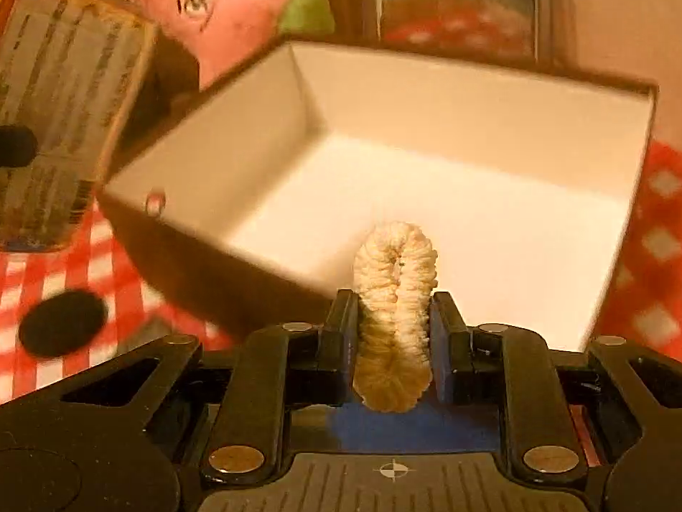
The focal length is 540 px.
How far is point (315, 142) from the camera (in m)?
0.541
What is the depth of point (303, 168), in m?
0.511
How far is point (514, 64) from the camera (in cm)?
39.5
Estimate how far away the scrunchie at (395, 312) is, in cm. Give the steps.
Actual span ≈ 5.1 cm
Edges: (394, 222), (394, 412)
Span in pixels = 412 - 222 = 190 px
Distance from the camera = focal length × actual span / span in pixels = 540 × 5.1 / 190 = 14.5 cm
